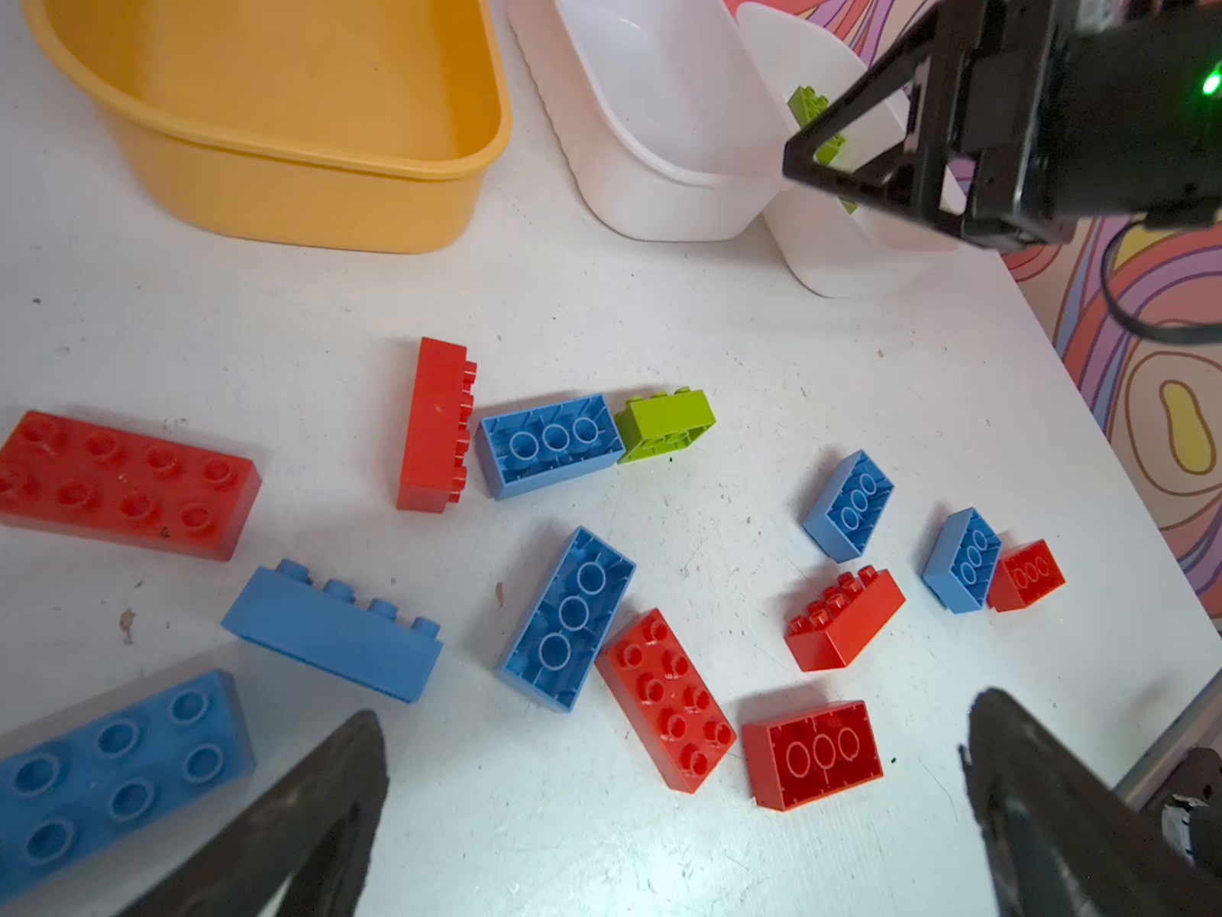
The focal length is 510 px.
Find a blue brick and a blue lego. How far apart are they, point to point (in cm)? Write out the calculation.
Blue brick: at (30, 813), depth: about 13.4 cm
Blue lego: at (311, 625), depth: about 16.7 cm
Difference across the image: about 6.4 cm
Depth difference = 16.7 - 13.4 = 3.3 cm
Total distance = sqrt(difference across the image^2 + depth difference^2) = sqrt(6.4^2 + 3.3^2) = 7.2 cm
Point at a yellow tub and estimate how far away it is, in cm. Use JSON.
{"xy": [316, 122], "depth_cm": 27.4}
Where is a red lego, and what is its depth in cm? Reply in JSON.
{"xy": [76, 479], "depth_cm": 16.1}
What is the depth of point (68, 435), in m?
0.169
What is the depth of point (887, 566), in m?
0.336
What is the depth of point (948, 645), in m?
0.331
